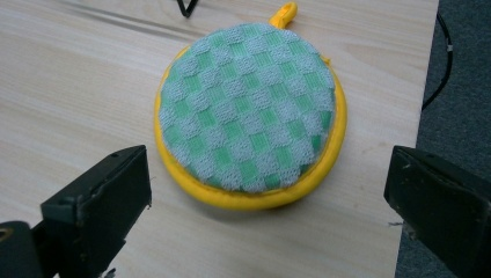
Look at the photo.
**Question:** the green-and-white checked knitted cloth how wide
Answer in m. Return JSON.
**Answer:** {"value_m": 0.097}

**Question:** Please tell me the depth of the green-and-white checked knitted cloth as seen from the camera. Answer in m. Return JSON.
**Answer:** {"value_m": 0.140}

